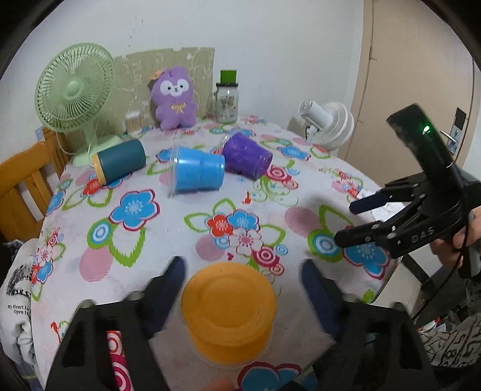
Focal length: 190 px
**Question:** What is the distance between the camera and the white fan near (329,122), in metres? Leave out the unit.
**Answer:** 0.751

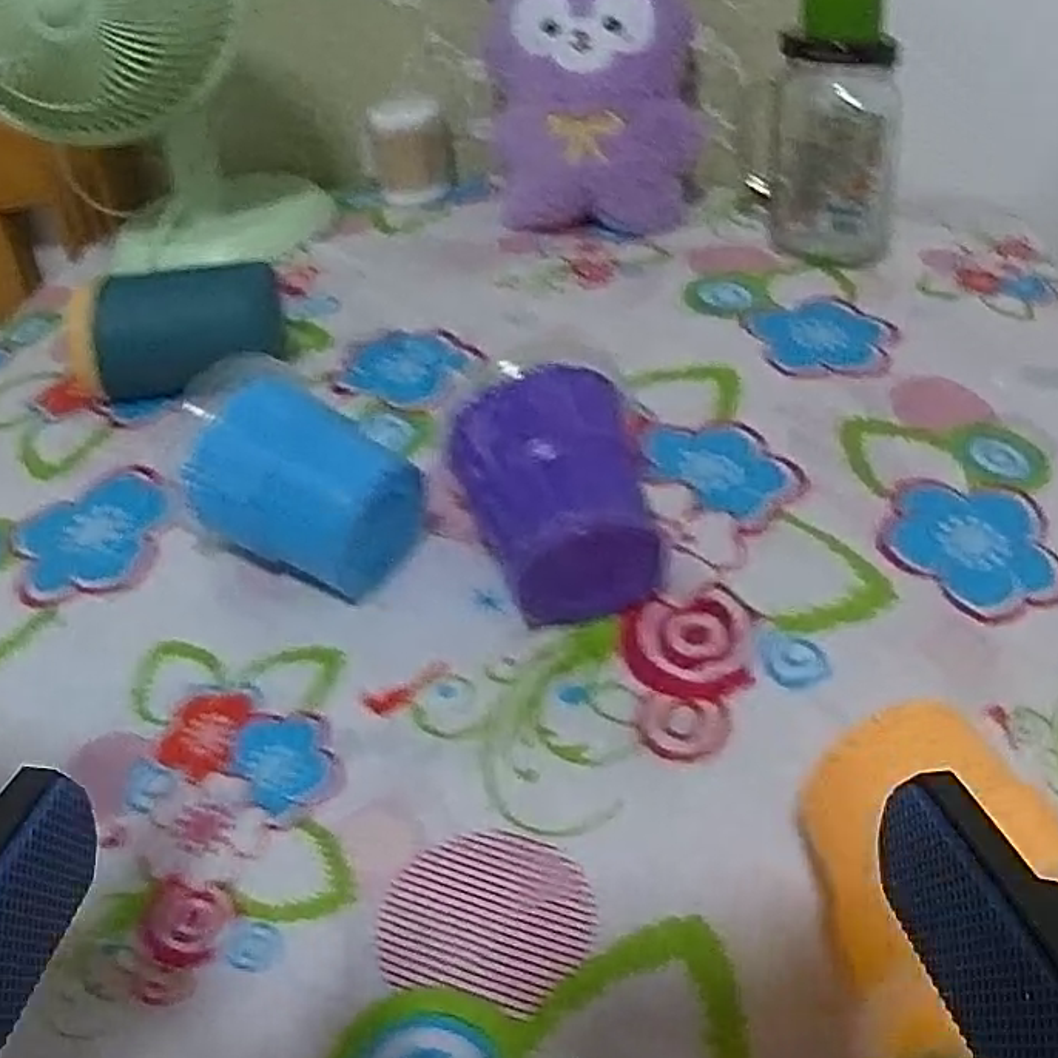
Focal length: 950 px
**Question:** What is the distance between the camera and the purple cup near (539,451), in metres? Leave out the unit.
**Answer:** 0.316

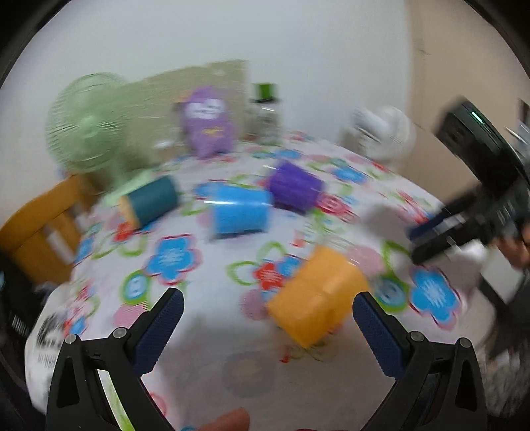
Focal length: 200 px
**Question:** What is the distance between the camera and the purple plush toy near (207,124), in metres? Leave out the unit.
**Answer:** 0.481

